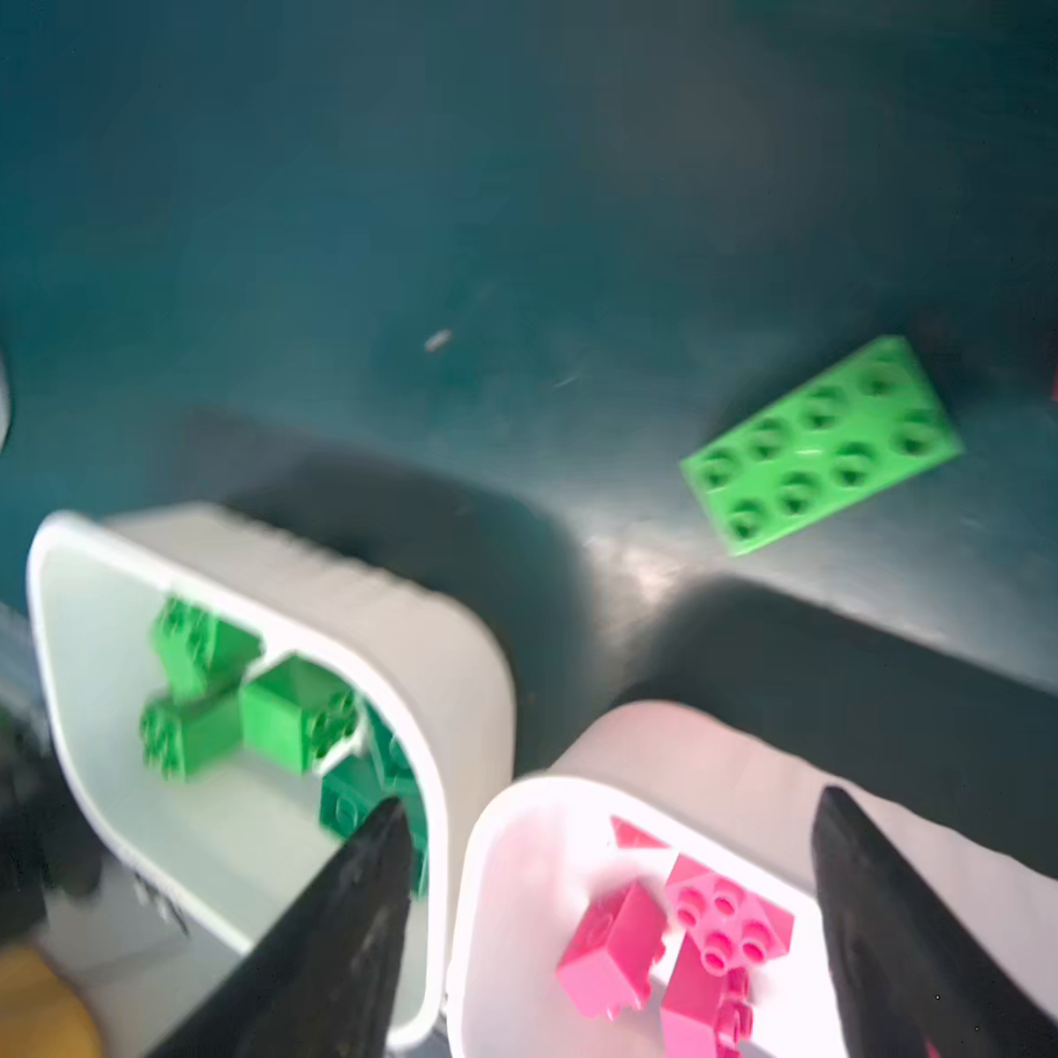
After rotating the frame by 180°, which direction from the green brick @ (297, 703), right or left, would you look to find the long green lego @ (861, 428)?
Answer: left
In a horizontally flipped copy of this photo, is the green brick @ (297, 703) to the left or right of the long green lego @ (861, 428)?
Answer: right
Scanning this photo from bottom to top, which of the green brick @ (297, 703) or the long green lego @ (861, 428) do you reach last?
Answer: the long green lego
